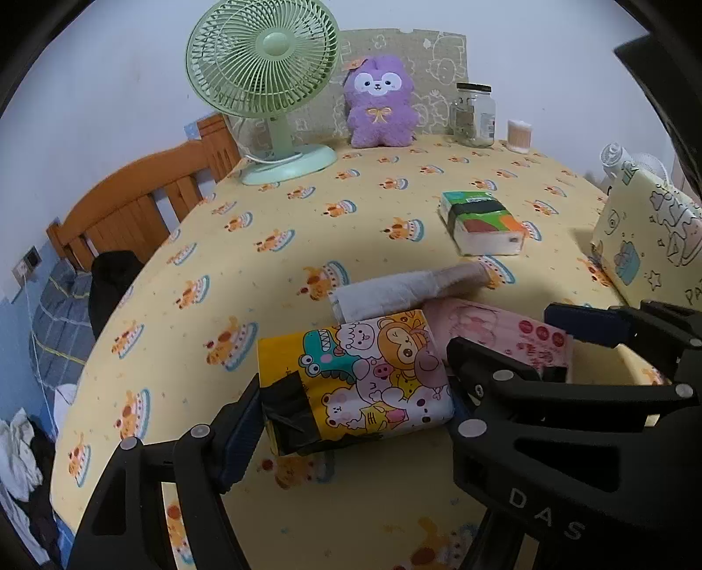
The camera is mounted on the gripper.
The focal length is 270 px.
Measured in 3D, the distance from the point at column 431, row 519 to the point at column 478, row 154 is 0.519 meters.
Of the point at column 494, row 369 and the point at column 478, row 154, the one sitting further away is the point at column 478, row 154.
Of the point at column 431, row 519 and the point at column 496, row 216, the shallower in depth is the point at column 431, row 519.
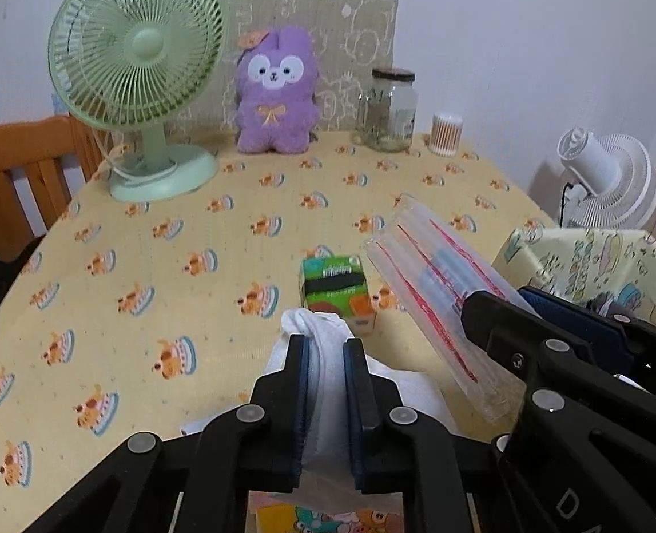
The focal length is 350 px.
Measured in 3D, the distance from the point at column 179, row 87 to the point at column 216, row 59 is 0.061 meters.
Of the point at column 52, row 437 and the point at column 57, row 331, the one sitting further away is the point at column 57, row 331.
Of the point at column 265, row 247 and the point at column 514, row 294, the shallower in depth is the point at column 514, row 294.
